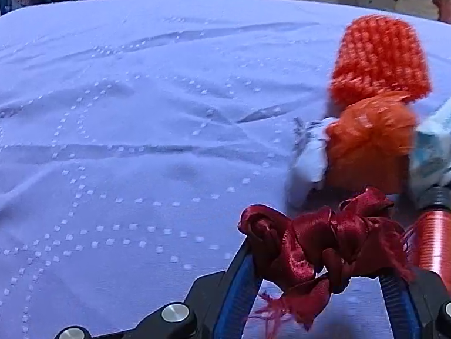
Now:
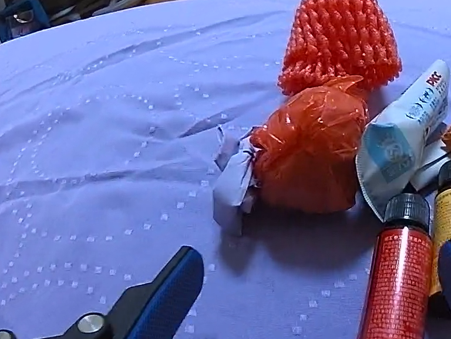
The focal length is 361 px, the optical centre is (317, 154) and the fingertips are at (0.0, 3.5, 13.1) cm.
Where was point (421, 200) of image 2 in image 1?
[448, 193]
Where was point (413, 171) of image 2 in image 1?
[442, 171]
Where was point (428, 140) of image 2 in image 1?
out of view
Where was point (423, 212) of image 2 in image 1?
[449, 202]
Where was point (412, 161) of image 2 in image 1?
[443, 163]
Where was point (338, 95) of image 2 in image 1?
[398, 104]
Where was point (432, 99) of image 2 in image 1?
out of view
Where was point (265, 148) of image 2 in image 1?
[342, 138]
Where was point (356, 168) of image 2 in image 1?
[408, 162]
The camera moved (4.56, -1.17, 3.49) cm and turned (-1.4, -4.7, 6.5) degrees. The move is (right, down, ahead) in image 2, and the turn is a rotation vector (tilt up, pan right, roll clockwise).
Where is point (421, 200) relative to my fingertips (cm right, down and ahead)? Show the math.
In image 1: (448, 193)
Lens distortion: too large to triangulate
Depth ≈ 14.7 cm
Right of the camera ≈ 4.4 cm
Down from the camera ≈ 1.9 cm
Offset = (right, down, depth) - fingertips = (4.4, 1.9, 14.7) - (0.0, 3.5, 13.1) = (4.4, -1.6, 1.6) cm
Between the fingers? no
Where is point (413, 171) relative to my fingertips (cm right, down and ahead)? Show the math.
In image 1: (442, 171)
Lens distortion: too large to triangulate
Depth ≈ 15.6 cm
Right of the camera ≈ 4.3 cm
Down from the camera ≈ 0.7 cm
Offset = (right, down, depth) - fingertips = (4.3, 0.7, 15.6) - (0.0, 3.5, 13.1) = (4.3, -2.8, 2.5) cm
Between the fingers? no
